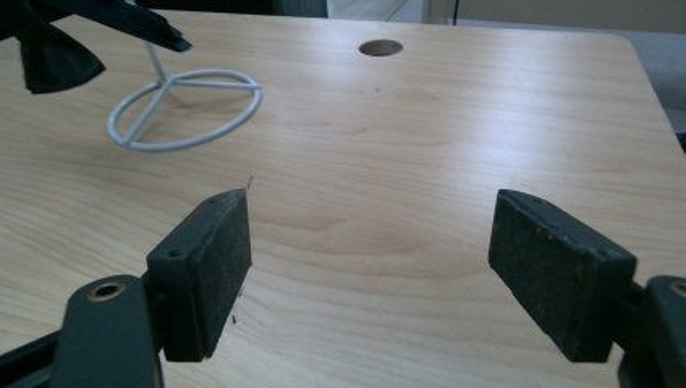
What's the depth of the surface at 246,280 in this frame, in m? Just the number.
0.187
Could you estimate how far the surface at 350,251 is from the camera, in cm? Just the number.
19.6
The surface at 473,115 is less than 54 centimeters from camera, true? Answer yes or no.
Yes
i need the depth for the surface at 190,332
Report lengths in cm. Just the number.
6.9
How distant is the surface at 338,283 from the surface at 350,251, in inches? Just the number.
0.8
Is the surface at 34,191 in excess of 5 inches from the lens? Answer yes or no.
Yes
